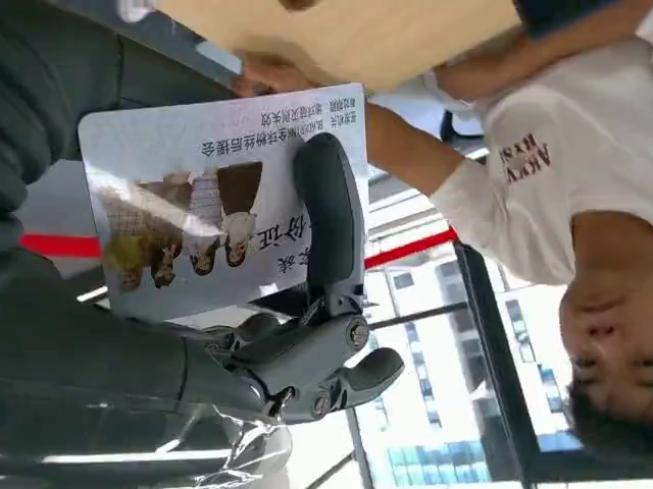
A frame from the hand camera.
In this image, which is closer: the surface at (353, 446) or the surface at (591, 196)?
The surface at (591, 196) is the nearer one.
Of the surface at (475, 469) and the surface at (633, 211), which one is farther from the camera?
The surface at (475, 469) is more distant.
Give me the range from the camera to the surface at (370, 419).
Estimated at 4.0 metres.
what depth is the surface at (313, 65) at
Its depth is about 0.6 metres.
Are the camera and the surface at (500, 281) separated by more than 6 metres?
no
